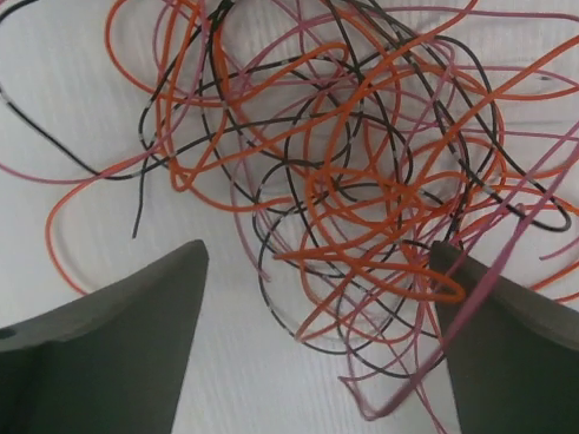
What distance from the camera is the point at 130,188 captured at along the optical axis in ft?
0.65

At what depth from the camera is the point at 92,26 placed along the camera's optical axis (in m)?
0.17

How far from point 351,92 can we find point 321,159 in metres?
0.03

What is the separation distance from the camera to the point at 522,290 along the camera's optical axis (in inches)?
3.91

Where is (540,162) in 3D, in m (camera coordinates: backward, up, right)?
(-0.175, 0.022, 0.100)

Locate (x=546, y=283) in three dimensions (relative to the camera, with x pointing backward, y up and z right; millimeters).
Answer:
(-194, -29, 112)

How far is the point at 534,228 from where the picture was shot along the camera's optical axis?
0.19 meters

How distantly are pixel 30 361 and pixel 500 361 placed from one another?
0.08 m

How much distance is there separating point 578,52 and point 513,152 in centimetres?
4.2

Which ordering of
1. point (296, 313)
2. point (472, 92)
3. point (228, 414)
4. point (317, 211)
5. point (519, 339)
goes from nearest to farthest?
point (519, 339) → point (472, 92) → point (317, 211) → point (296, 313) → point (228, 414)

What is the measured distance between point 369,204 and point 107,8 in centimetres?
12.4

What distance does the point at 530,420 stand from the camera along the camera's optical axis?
0.254ft

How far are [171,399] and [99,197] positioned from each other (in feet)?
0.36

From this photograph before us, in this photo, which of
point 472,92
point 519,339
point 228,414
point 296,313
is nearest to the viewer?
point 519,339

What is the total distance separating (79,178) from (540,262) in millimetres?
200

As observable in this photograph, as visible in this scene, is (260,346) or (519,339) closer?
(519,339)

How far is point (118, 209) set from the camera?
0.20 meters

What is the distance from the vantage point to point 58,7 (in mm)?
174

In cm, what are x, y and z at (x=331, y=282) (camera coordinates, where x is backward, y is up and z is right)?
(-20.5, -2.9, 1.9)

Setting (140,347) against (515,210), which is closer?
(140,347)

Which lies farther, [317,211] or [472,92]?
[317,211]

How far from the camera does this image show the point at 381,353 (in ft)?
0.71

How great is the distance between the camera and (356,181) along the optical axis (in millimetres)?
185
